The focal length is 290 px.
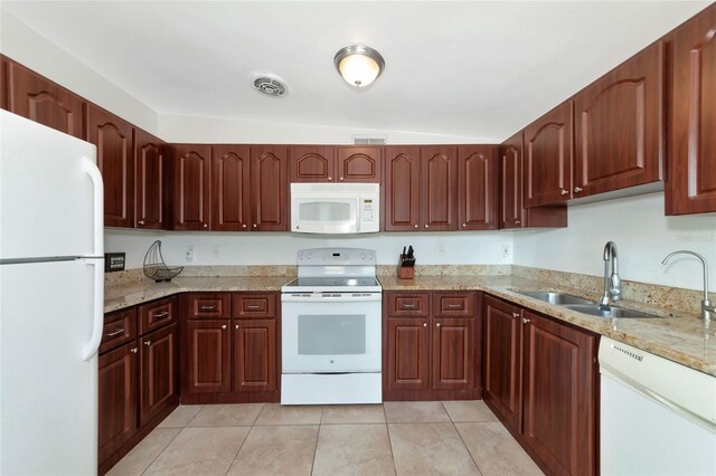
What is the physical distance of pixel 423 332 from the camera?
2246 mm

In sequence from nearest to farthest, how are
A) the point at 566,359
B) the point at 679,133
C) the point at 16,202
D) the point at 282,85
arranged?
the point at 16,202
the point at 679,133
the point at 566,359
the point at 282,85

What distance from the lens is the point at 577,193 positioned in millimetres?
1604

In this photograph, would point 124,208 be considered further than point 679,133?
Yes

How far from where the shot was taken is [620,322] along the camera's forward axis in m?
1.22

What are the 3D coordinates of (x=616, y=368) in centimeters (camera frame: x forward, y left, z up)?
(109, -99, -50)

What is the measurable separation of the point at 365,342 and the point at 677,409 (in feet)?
5.39

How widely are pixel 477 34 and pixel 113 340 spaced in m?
2.57

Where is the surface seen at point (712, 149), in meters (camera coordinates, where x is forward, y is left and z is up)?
(1.02, -1.27, 0.32)

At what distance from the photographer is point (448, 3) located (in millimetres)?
1336

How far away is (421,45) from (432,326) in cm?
191

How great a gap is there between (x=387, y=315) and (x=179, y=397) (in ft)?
5.70

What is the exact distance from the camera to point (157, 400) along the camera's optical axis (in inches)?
77.1

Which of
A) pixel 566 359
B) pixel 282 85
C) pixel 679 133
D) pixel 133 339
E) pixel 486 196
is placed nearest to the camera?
pixel 679 133

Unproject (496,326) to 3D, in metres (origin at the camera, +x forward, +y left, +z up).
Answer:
(2.05, -0.99, -0.64)

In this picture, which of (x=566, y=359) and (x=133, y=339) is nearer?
(x=566, y=359)

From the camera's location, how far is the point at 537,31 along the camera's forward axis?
4.71 ft

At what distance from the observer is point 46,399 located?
101cm

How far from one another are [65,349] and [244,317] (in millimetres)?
1184

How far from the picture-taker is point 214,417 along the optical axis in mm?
2078

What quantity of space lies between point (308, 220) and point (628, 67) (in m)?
2.11

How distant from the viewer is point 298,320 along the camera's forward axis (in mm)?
2193

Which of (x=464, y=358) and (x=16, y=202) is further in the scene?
(x=464, y=358)
